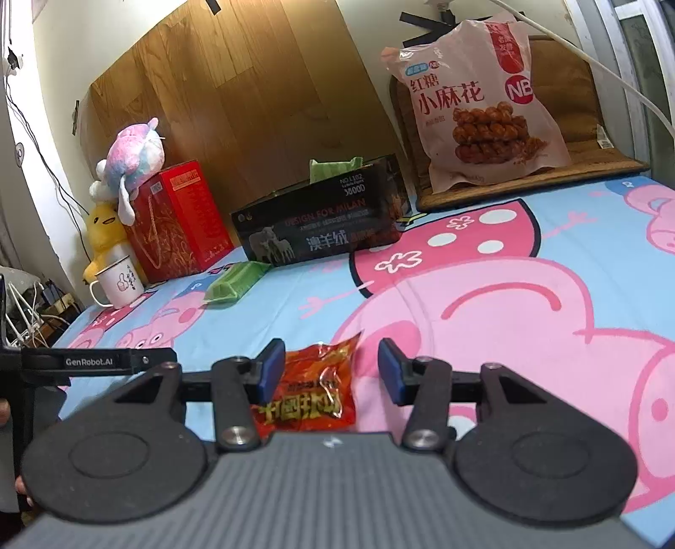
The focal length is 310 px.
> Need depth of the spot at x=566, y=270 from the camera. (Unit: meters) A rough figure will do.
0.17 meters
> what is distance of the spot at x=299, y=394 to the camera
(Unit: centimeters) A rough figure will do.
16 centimeters
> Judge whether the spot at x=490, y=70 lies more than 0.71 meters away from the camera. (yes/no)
no
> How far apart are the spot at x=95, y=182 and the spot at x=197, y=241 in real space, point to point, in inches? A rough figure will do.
13 inches
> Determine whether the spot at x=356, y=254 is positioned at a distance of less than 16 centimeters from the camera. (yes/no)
no
